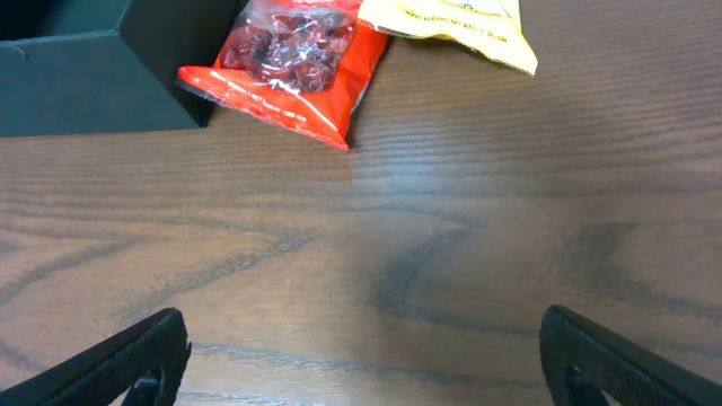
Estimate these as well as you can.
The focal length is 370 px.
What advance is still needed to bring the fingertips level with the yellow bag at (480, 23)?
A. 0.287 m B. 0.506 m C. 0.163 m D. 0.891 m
C
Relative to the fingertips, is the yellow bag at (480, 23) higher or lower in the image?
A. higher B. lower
A
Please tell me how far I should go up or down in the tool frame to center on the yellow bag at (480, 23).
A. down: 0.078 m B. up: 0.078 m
B
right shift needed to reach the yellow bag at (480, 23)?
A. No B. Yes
B
